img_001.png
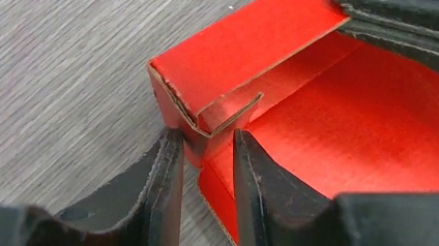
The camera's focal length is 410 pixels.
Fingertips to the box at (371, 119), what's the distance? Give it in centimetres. 9.0
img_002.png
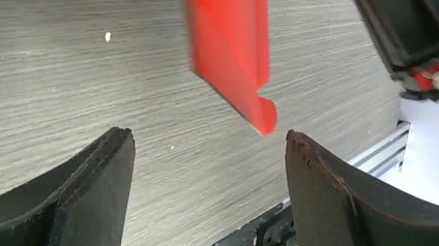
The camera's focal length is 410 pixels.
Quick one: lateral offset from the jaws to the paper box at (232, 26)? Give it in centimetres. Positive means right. 0.9
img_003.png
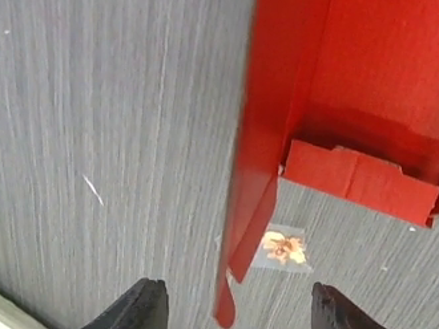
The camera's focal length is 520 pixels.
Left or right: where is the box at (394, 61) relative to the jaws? right
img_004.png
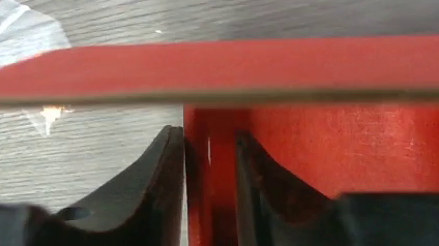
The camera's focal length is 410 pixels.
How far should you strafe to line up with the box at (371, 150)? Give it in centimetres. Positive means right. 6.4
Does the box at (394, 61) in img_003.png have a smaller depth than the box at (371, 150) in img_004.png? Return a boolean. False
